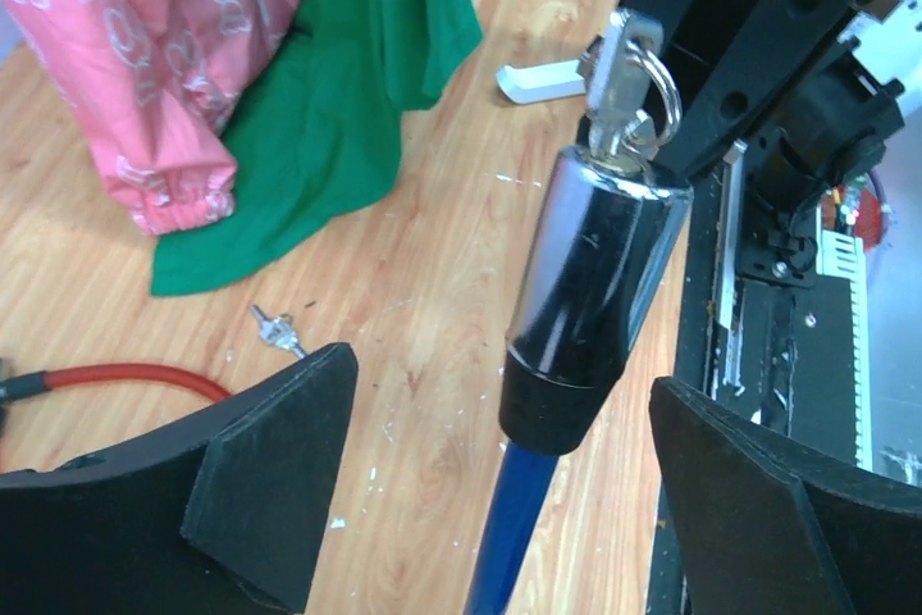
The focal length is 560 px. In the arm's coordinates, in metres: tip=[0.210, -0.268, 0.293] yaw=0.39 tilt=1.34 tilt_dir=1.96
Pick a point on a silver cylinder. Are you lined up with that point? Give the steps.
Silver cylinder: pixel (614, 212)
Going straight down, the gripper lands at: (495, 381)
Offset right in the picture ~ 0.018 m
Offset up in the picture ~ 0.005 m
Picture right, in the arm's axes = (cos(yaw), sin(yaw)) = (cos(0.39), sin(0.39)) = (0.925, 0.380)
Picture up, in the arm's axes = (-sin(yaw), cos(yaw)) = (-0.380, 0.925)
Move = offset right * picture right + offset up * picture up = 0.018 * (0.925, 0.380) + 0.005 * (-0.380, 0.925) = (0.015, 0.011) m
New position = tip + move = (0.210, -0.268) + (0.015, 0.011) = (0.225, -0.257) m
Length of the move = sqrt(0.015**2 + 0.011**2) = 0.019 m
Lined up (within 0.02 m)? 0.019 < 0.02, so yes
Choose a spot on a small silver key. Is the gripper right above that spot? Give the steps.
Small silver key: pixel (278, 333)
Going straight down, the gripper lands at: (495, 381)
Offset right in the picture ~ -0.175 m
Offset up in the picture ~ 0.130 m
Picture right, in the arm's axes = (cos(yaw), sin(yaw)) = (cos(0.39), sin(0.39)) = (0.925, 0.380)
Picture up, in the arm's axes = (-sin(yaw), cos(yaw)) = (-0.380, 0.925)
Move = offset right * picture right + offset up * picture up = -0.175 * (0.925, 0.380) + 0.130 * (-0.380, 0.925) = (-0.211, 0.054) m
New position = tip + move = (0.210, -0.268) + (-0.211, 0.054) = (-0.001, -0.214) m
Length of the move = sqrt((-0.211)**2 + 0.054**2) = 0.218 m
Lined up (within 0.02 m)? 0.218 >= 0.02, so no
